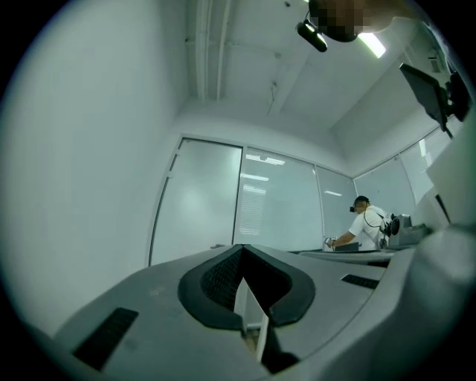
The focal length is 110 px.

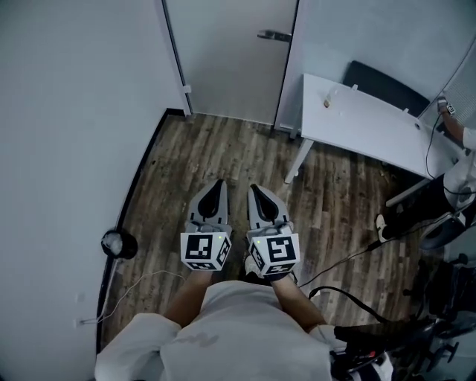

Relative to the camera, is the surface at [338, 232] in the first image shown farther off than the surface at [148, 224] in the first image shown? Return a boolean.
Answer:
true
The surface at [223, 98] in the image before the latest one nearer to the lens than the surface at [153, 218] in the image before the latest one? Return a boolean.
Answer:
false
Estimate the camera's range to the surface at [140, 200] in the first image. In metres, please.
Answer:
Looking through the camera, the surface at [140, 200] in the first image is about 1.07 m away.
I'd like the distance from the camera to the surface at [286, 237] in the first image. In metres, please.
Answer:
The range from the camera to the surface at [286, 237] in the first image is 1.28 m.
